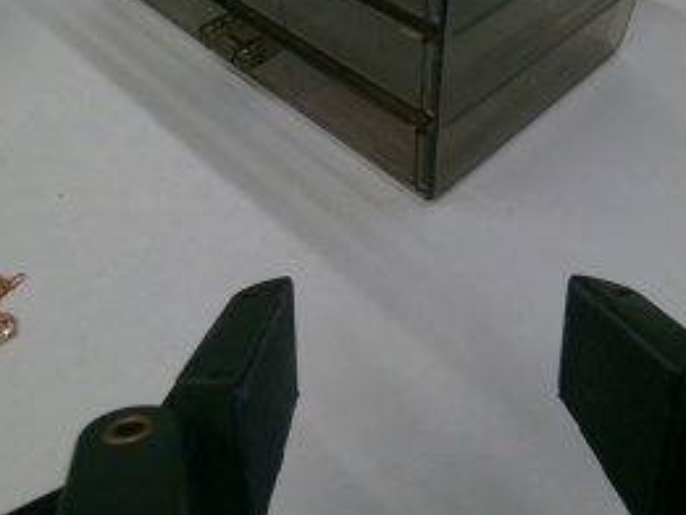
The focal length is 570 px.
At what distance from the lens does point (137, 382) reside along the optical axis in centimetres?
18.8

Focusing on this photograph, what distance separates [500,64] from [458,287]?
0.08 metres

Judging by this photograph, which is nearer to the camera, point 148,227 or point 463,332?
point 463,332

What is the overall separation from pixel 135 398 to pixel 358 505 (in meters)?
0.08

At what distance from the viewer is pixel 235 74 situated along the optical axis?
27.6 cm

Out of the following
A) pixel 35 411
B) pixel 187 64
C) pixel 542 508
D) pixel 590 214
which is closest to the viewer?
pixel 542 508

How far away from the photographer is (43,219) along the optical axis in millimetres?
233

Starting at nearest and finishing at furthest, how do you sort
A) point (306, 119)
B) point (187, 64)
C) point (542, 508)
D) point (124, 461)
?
point (124, 461) → point (542, 508) → point (306, 119) → point (187, 64)

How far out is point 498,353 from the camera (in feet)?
0.60

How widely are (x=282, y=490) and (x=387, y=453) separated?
32 mm

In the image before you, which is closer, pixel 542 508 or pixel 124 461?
pixel 124 461

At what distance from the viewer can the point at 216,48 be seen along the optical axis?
277 mm

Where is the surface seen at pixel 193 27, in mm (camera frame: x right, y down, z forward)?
(-73, -113, 290)

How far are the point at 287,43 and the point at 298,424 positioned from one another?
14.7 centimetres

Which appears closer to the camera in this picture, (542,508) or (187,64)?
(542,508)

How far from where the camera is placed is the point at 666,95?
24.4cm

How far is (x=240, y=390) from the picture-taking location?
69mm

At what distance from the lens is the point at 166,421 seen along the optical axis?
0.217 feet

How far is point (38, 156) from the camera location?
0.26m

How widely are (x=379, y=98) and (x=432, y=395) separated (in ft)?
0.34

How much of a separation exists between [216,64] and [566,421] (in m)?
0.22

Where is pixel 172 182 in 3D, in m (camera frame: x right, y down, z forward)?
(-0.069, -0.030, 0.239)

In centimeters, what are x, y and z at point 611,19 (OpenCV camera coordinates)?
(11.5, -10.2, 23.9)
